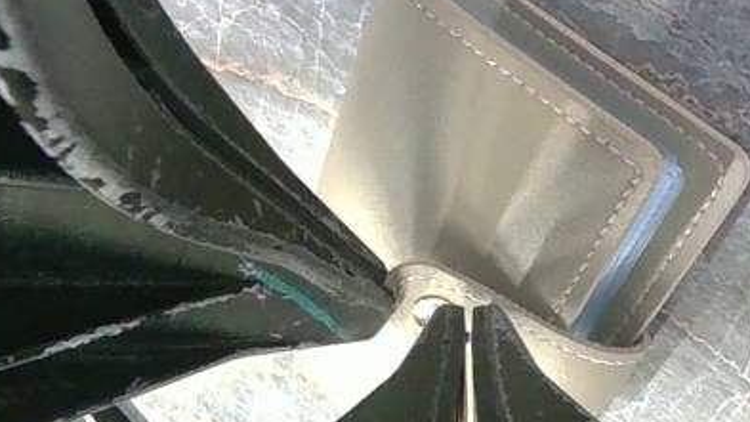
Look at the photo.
gripper opening for the card holder at (523,174) (cm): 5.1
the card holder at (523,174) length estimate (cm): 8.0
